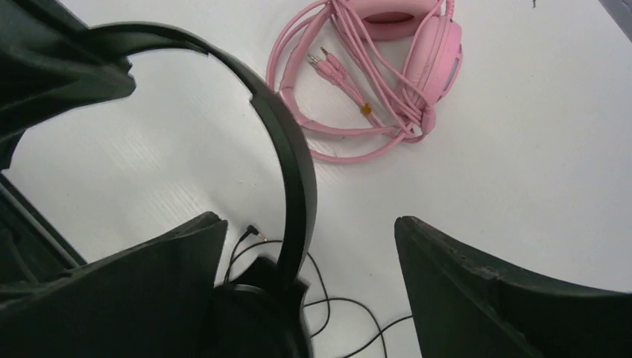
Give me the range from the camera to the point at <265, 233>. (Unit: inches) 15.2 inches.
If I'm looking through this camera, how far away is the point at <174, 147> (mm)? 377 millimetres.
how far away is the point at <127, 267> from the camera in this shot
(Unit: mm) 81 millimetres.
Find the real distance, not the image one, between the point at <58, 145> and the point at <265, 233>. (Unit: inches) 10.2 inches.
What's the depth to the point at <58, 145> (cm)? 36.7 centimetres.
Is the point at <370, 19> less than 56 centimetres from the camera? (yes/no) Yes.
